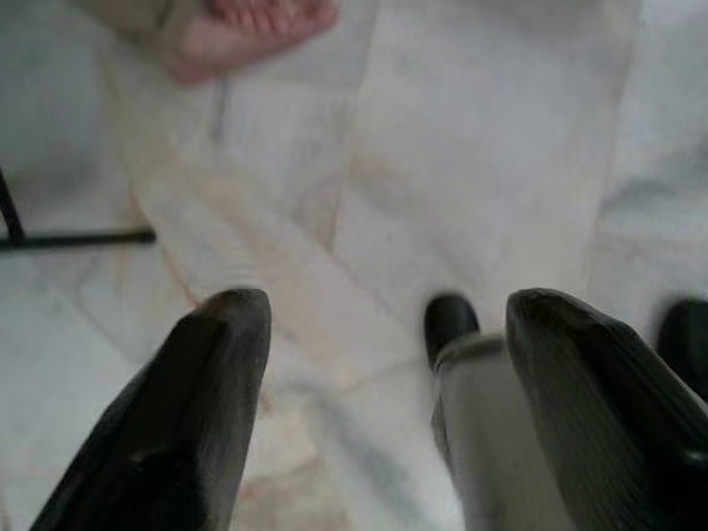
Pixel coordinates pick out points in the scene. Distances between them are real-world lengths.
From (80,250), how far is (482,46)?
0.676 metres

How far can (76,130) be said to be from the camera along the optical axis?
821mm

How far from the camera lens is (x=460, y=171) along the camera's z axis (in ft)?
2.062

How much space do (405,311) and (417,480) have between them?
0.225m

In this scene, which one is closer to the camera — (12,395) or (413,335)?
(413,335)

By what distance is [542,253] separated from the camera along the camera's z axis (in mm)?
614

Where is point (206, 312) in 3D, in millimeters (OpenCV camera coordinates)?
(-25, 8, 80)

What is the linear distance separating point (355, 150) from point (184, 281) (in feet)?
1.012

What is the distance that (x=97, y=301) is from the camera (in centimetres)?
73.6

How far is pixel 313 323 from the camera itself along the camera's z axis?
2.153 ft

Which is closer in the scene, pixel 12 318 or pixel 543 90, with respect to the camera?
pixel 543 90

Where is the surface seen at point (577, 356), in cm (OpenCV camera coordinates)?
(3.4, 1.4, 7.2)

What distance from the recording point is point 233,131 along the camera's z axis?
683mm

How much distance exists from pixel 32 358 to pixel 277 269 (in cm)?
45.7

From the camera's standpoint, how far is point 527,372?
9.6 cm

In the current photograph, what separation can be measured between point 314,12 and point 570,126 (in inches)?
14.59

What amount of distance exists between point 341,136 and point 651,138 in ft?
1.302

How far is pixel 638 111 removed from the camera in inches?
23.73

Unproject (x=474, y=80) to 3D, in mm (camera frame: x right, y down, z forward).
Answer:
(158, -244, 626)

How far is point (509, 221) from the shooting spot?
620 mm

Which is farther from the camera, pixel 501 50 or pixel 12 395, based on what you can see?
pixel 12 395
